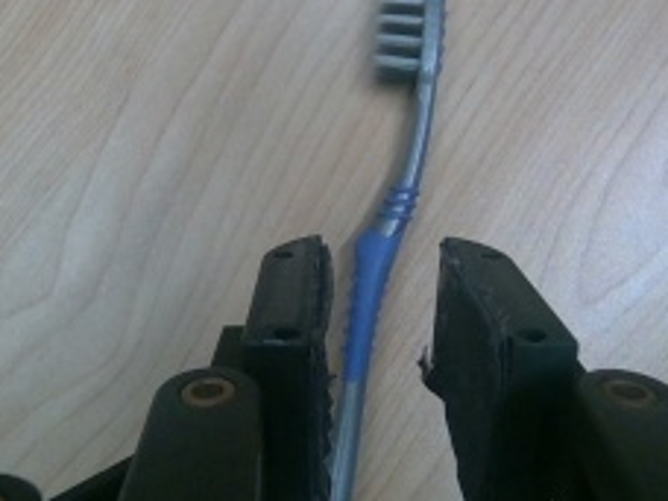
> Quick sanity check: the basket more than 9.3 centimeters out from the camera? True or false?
I can't spot any basket.
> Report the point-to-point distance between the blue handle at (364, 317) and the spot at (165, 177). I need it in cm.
6.5 centimeters
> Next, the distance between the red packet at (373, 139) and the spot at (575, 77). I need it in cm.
I can't tell, because I don't see any red packet.
